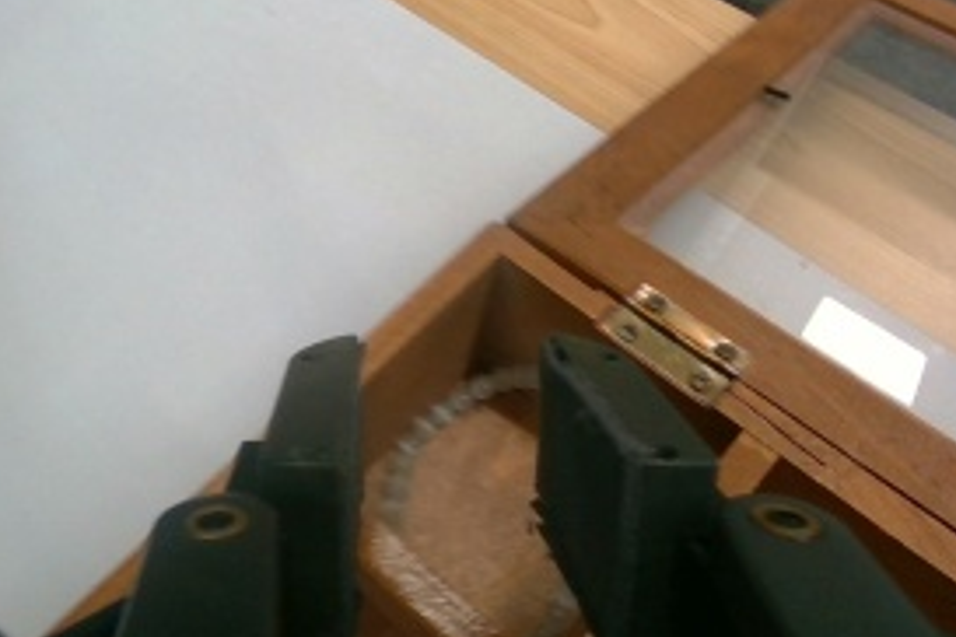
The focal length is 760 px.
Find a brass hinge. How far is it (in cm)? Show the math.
Location: (649, 327)
Edges: (618, 305), (731, 382)
Apparent size = sqrt((731 - 618)^2 + (382 - 305)^2) = 137 px
Physical size ≈ 2.5 cm
Distance = focal length * physical size / apparent size = 760 * 2.5 / 137 = 13.9 cm
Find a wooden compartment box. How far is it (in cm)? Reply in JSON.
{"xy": [929, 505], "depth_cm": 12.8}
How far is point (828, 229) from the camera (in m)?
0.230
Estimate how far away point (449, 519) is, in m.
0.177
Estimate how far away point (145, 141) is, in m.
0.239
